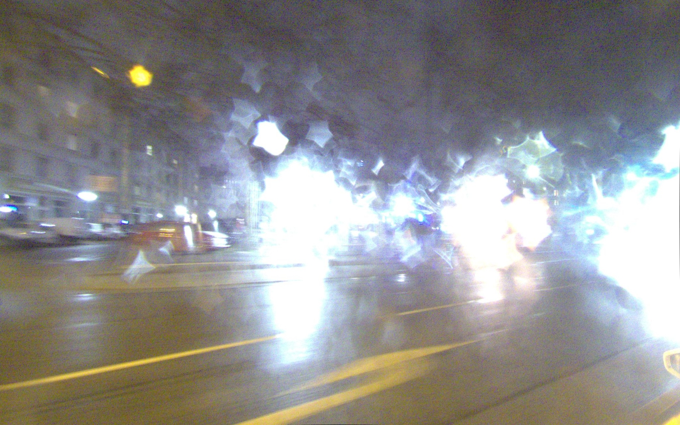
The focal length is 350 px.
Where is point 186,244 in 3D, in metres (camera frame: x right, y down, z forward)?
(-6.82, 1.25, 15.27)

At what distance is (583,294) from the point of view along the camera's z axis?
22.8 feet

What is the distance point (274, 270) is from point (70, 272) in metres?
5.20

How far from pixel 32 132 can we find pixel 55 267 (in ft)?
86.5

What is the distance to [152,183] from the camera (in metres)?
52.0

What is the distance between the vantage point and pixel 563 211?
3017cm

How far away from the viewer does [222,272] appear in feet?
32.0

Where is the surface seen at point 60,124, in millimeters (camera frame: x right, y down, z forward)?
(-25282, -7754, 31211)

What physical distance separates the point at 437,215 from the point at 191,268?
5070 centimetres

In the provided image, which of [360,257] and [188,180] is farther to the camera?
[188,180]

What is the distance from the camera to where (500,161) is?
30.0 meters

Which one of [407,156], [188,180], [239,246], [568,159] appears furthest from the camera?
[188,180]

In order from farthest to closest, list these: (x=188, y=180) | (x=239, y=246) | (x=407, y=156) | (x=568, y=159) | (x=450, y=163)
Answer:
(x=188, y=180)
(x=568, y=159)
(x=450, y=163)
(x=407, y=156)
(x=239, y=246)

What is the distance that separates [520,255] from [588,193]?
2058cm

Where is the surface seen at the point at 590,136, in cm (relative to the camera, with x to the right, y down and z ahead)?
(2037, -618, 2865)

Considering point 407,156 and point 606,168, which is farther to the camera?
point 606,168

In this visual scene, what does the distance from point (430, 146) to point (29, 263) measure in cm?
1677

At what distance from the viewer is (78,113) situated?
1334 inches

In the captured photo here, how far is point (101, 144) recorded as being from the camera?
37996mm

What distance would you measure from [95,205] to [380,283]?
109 ft

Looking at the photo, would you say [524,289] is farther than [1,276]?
No

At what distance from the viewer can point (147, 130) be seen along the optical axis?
31.0 m

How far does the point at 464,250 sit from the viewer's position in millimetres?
18113
